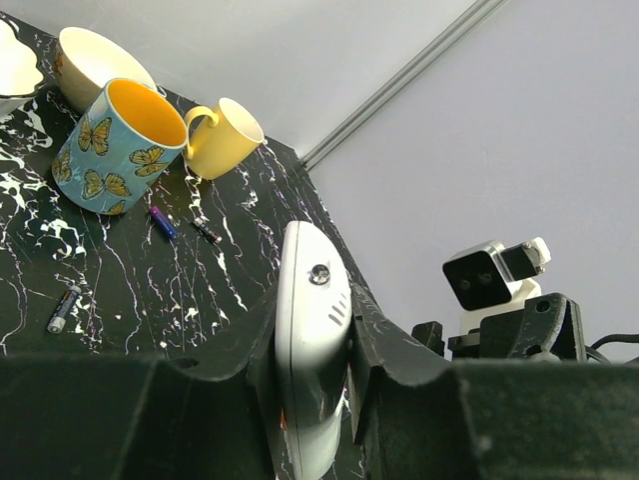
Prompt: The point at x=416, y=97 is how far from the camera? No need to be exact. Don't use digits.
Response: eighty-seven centimetres

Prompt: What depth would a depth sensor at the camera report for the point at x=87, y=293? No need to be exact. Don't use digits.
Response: thirty-four centimetres

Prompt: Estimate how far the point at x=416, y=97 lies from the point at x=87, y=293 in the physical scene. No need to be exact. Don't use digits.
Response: seventy-seven centimetres

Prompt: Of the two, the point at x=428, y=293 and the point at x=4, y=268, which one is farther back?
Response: the point at x=428, y=293

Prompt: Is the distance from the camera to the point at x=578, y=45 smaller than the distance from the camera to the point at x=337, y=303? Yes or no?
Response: no

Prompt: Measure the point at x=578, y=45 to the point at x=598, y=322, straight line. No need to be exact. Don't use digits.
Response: fifty centimetres

